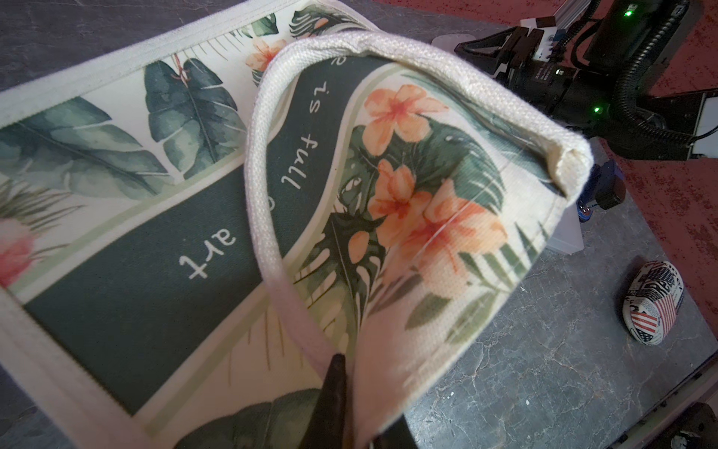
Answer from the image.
Input: what is distance of the surface at (x=171, y=148) to the camera
Options: 23.4 centimetres | 33.8 centimetres
Output: 23.4 centimetres
Input: What's the camera's distance to the surface at (x=506, y=260)?
Options: 3.9 centimetres | 7.6 centimetres
Output: 7.6 centimetres
Input: How far away does the surface at (x=383, y=399) sit from the point where this was shot?
Options: 6.9 centimetres | 10.7 centimetres
Output: 6.9 centimetres
